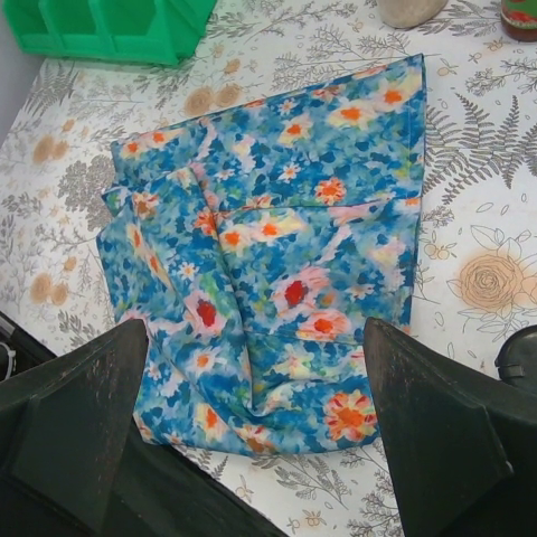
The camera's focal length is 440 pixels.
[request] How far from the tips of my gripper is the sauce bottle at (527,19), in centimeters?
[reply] About 33.9 cm from the sauce bottle at (527,19).
